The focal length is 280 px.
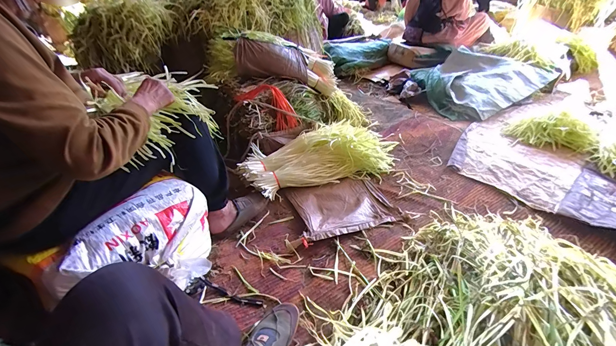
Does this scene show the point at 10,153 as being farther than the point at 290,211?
No

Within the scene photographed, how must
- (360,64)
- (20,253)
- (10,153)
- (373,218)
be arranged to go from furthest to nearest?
(360,64), (373,218), (20,253), (10,153)

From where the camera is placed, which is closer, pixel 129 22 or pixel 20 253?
pixel 20 253

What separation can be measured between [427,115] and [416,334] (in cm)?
130.6

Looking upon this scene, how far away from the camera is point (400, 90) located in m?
1.911

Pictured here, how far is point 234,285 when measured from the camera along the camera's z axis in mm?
788

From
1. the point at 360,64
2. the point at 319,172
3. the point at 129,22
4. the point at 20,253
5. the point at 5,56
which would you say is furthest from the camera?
the point at 360,64

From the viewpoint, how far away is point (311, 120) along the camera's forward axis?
131.7 cm

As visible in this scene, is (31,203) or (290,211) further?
(290,211)

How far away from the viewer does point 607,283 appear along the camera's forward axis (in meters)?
0.619

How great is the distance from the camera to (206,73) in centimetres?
130.8

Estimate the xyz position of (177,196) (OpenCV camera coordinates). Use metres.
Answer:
(-0.353, 0.065, 0.761)

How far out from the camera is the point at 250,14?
1.524m

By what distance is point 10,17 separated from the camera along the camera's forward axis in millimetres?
455

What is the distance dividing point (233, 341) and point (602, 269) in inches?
33.90

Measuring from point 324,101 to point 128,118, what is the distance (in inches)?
38.02

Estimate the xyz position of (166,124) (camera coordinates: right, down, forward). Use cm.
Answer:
(-38.1, -13.1, 75.9)

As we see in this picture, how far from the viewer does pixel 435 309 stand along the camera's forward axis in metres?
0.639

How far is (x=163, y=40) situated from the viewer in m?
1.396

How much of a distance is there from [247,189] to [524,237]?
3.001ft

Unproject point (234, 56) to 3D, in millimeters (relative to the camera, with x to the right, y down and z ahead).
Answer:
(-338, -534, 1292)

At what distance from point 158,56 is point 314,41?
94.3 cm

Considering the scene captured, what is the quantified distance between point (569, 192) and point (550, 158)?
0.812ft
